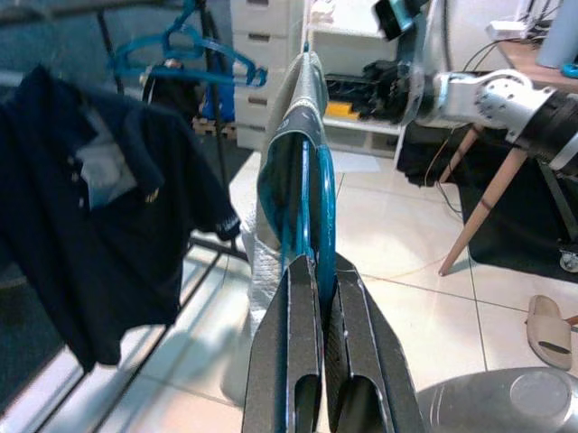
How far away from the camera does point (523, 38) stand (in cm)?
110.1

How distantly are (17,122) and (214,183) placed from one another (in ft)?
1.033

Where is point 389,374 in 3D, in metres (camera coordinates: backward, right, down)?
(-0.066, 0.018, 0.029)

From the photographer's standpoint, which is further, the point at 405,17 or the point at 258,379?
the point at 405,17

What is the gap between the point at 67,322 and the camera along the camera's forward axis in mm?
663

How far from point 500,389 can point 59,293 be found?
2.182 feet

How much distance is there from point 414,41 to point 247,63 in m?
0.471

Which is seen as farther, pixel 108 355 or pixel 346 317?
pixel 108 355

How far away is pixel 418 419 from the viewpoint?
0.061 meters

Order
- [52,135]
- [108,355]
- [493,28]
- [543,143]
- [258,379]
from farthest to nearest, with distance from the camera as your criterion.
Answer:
[493,28]
[108,355]
[52,135]
[543,143]
[258,379]

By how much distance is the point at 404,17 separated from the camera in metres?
0.361

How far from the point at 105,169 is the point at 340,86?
41.2 cm

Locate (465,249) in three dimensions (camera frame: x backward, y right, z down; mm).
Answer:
(-1390, 657, 141)

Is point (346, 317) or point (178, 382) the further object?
point (178, 382)

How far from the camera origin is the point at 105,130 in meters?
0.554

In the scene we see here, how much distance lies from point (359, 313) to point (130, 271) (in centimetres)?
72.9

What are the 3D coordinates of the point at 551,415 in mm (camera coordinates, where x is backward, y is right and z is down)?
(-288, 204, 160)

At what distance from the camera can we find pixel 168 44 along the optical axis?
2.439 ft

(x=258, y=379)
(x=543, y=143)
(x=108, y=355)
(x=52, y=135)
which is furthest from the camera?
(x=108, y=355)

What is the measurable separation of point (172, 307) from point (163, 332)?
0.279 m

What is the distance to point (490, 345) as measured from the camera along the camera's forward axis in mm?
1069

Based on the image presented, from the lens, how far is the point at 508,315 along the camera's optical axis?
3.776 ft

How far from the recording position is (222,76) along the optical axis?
0.766 meters
